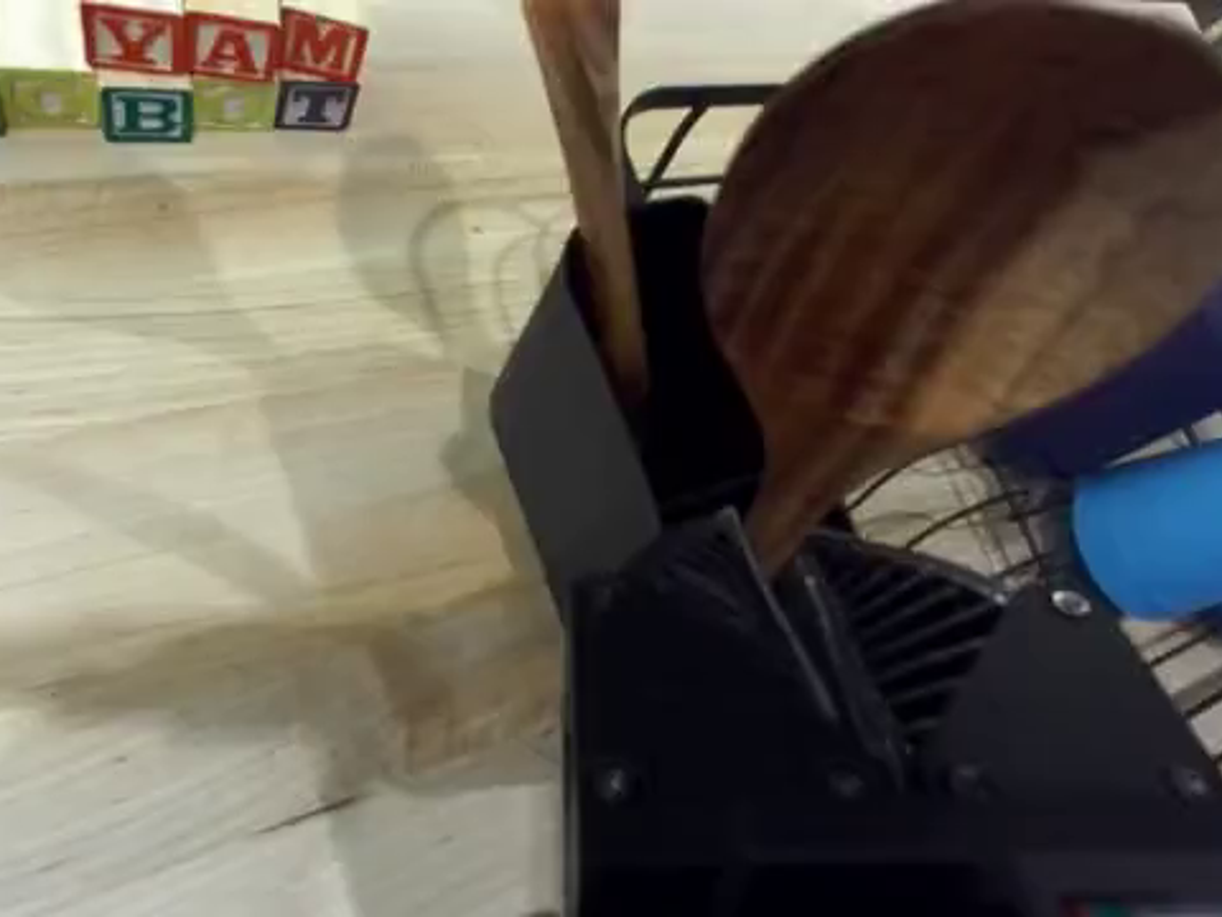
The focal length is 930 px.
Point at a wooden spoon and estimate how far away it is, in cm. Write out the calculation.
Pixel: (986, 205)
Opposite edges: (839, 49), (1047, 400)
Size in the image = √((1047 - 839)² + (400 - 49)²) = 408 px
Real size ≈ 6.3 cm
Distance = focal length × real size / size in the image = 930 × 6.3 / 408 = 14.4 cm
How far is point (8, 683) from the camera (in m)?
0.268
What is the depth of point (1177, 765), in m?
0.123
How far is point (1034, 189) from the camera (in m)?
0.130
